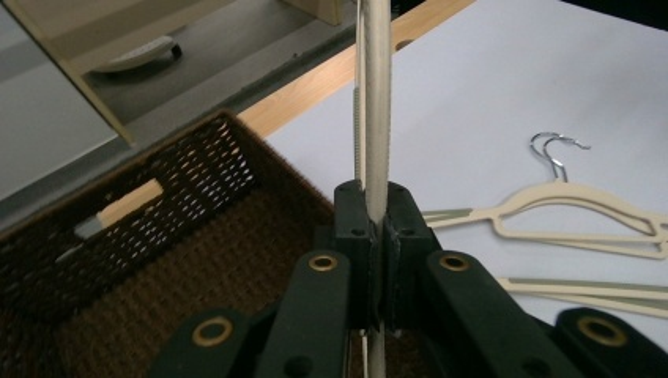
Question: Roughly how much farther back than the spot at pixel (560, 277) is the spot at pixel (571, 109)? (Unit: inches) A rough figure will do.
Answer: 5

Question: What's the camera depth reading for the spot at pixel (437, 358)? (Unit: inches) A rough figure will do.
Answer: 3

Question: what is distance of the spot at pixel (497, 158) to the camera
(Unit: inches) A rough figure will do.
Answer: 16

Question: i need the depth for the spot at pixel (191, 189)
(Unit: inches) A rough figure will do.
Answer: 14

Question: What's the z-distance of the spot at pixel (495, 235) from the camera? (Unit: inches) A rough figure will do.
Answer: 14

Question: Estimate the distance from the camera to the spot at pixel (552, 300). (Unit: inches) A rough figure will do.
Answer: 12

